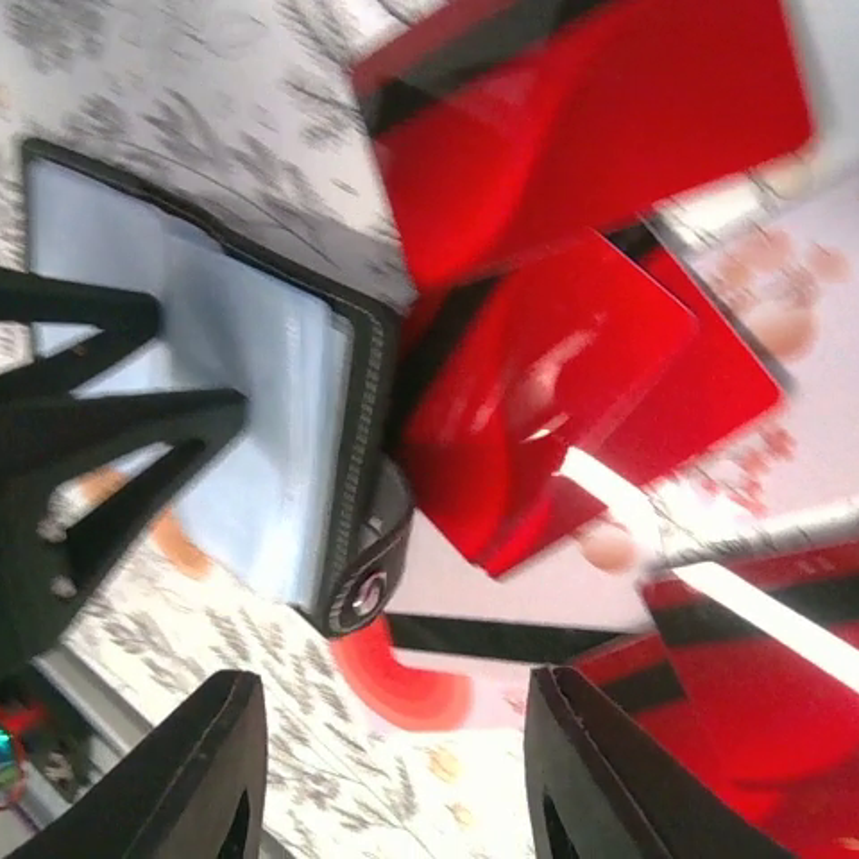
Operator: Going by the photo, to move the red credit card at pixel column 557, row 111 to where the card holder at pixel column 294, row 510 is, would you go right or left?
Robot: left
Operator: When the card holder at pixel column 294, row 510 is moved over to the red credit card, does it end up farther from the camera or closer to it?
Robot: closer
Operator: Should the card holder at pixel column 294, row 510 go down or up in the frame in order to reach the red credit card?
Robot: up
